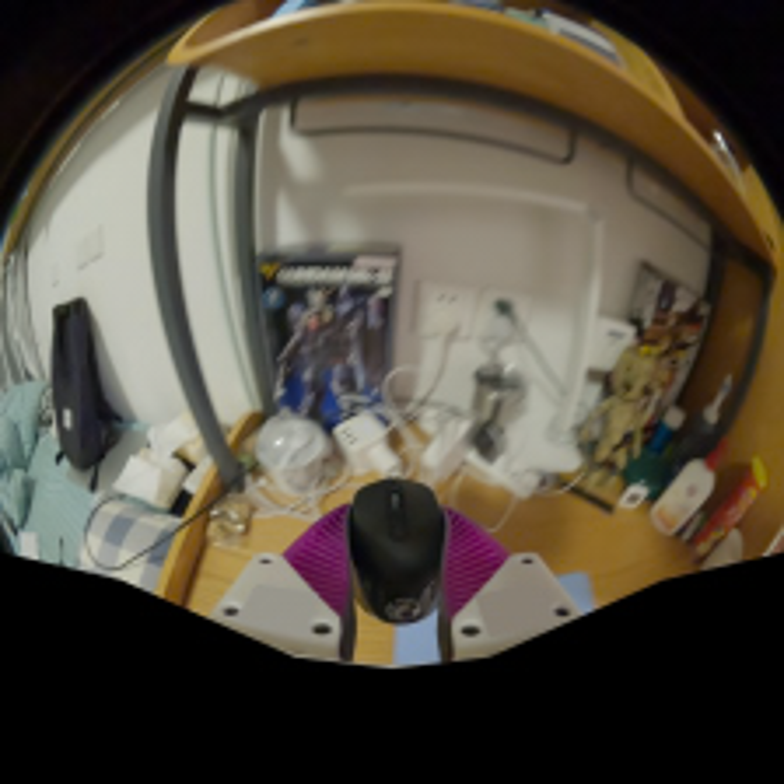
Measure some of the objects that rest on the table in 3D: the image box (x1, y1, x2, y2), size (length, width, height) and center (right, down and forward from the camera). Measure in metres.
- clear plastic container: [256, 410, 329, 497], [0.098, 0.067, 0.104], [-0.138, 0.098, 0.409] m
- white power adapter: [420, 420, 472, 486], [0.080, 0.035, 0.100], [0.074, 0.094, 0.432] m
- white power adapter: [332, 413, 402, 476], [0.099, 0.067, 0.062], [-0.039, 0.096, 0.452] m

